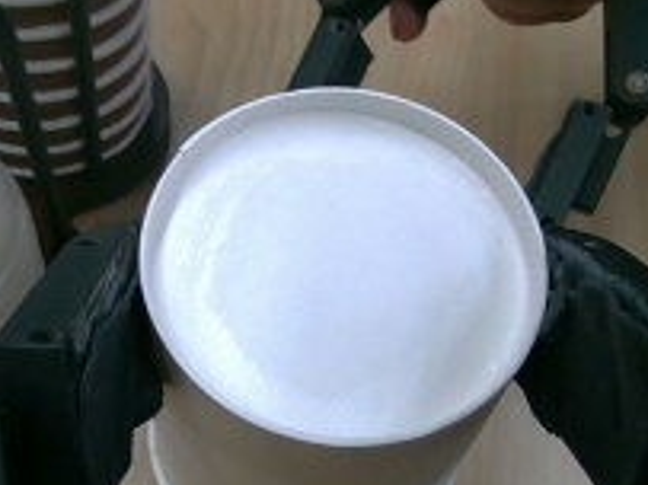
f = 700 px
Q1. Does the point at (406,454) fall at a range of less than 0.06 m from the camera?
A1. Nope

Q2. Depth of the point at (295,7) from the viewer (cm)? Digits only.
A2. 37.3

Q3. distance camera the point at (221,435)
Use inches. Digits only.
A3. 3.3

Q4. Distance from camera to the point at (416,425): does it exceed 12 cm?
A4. Nope

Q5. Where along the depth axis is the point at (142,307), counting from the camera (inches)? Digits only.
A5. 3.5

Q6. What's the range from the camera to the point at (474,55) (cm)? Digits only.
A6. 37.8

